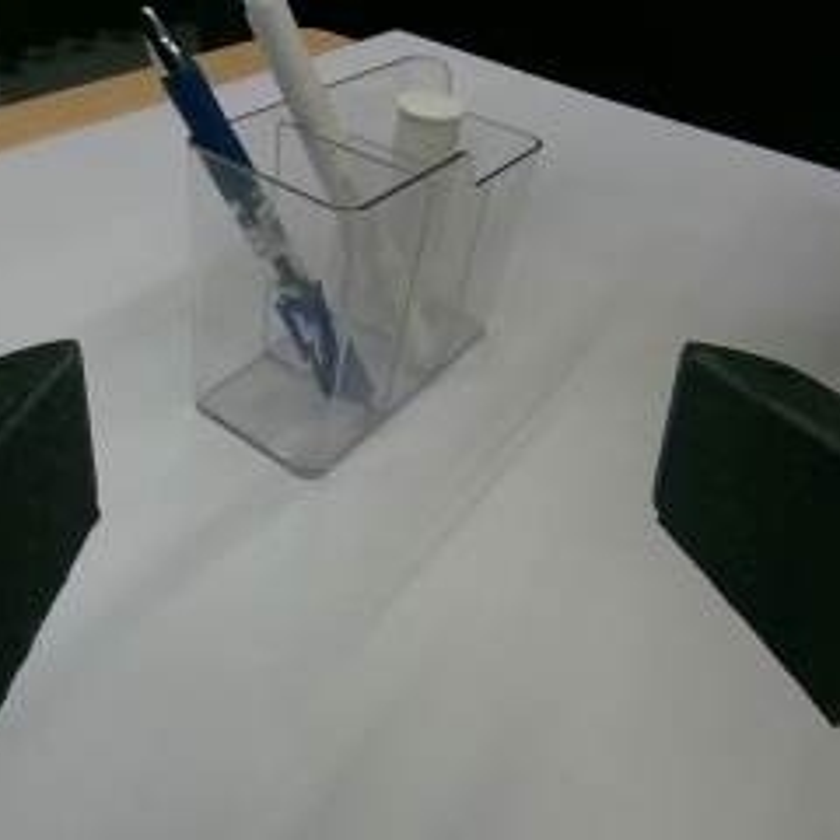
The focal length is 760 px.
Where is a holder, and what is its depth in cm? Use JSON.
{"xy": [313, 362], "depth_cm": 23.9}
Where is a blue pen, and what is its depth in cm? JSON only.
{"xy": [302, 313], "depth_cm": 22.8}
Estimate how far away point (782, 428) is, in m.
0.083
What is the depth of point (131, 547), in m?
0.239
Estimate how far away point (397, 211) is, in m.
0.213
